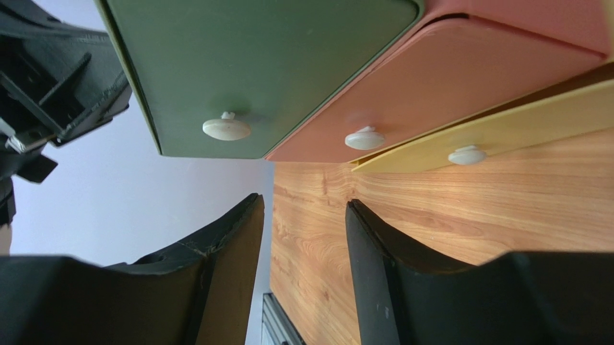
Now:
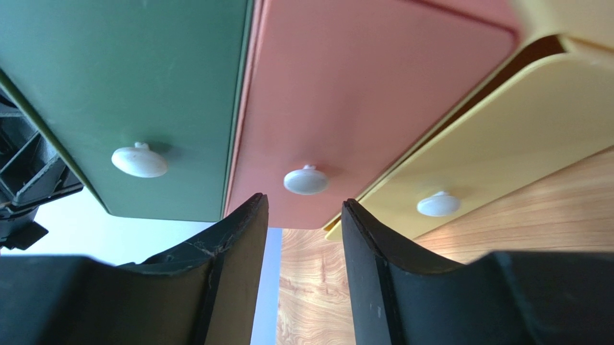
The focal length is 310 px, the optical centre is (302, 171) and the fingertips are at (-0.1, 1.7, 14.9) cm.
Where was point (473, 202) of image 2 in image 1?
[492, 151]
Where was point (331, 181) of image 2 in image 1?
[387, 139]
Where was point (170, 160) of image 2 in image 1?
[251, 124]
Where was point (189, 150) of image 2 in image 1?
[268, 117]
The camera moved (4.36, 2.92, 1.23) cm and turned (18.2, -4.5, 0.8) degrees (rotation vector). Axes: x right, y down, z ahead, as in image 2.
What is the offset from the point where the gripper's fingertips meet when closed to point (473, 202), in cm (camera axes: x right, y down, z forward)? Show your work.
Same point in image 1: (492, 151)
Lens distortion: small
Without the rotation = (492, 151) rotated by (-18.2, 4.5, -0.8) degrees = (534, 250)
Disparity in x = 534 - 473 = 61 px
Pixels from centre = 534 - 302 = 232 px
Depth = (focal length * move right - pixels from centre * move ahead) / disparity = (310 * 4.36 - 232 * 1.23) / 61 = (1351.6 - 285.36) / 61 = 1066.24 / 61 = 17.5 cm
Right of the camera = (x - centre x) * depth / focal length = (473 - 302) * 17.5 / 310 = 9.7 cm
Down from the camera = (y - centre y) * depth / focal length = (202 - 171) * 17.5 / 310 = 1.8 cm
Offset = (right, down, depth) - fingertips = (9.7, 1.8, 17.5) - (-0.1, 1.7, 14.9) = (9.8, 0.1, 2.6) cm
Between the fingers? no
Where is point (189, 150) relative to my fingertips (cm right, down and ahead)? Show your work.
Same point in image 1: (268, 117)
Lens distortion: small
Without the rotation = (268, 117) rotated by (-18.2, 4.5, -0.8) degrees = (293, 217)
Disparity in x = 293 - 189 = 104 px
Pixels from centre = 293 - 302 = -9 px
Depth = (focal length * move right - pixels from centre * move ahead) / disparity = (310 * 4.36 - (-9) * 1.23) / 104 = (1351.6 - (-11.07)) / 104 = 1362.67 / 104 = 13.1 cm
Right of the camera = (x - centre x) * depth / focal length = (189 - 302) * 13.1 / 310 = -4.8 cm
Down from the camera = (y - centre y) * depth / focal length = (150 - 171) * 13.1 / 310 = -0.9 cm
Offset = (right, down, depth) - fingertips = (-4.8, -0.9, 13.1) - (-0.1, 1.7, 14.9) = (-4.7, -2.6, -1.8) cm
Between the fingers? no
